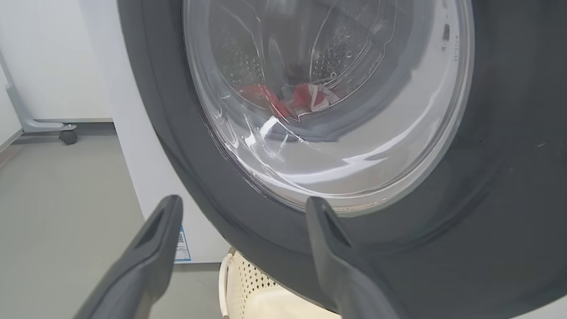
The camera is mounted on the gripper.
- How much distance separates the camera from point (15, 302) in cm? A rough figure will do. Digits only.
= 54
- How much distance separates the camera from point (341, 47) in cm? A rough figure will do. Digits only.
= 46
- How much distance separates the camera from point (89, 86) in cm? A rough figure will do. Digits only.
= 92
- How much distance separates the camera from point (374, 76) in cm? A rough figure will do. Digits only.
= 47
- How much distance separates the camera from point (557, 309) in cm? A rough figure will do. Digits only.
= 59
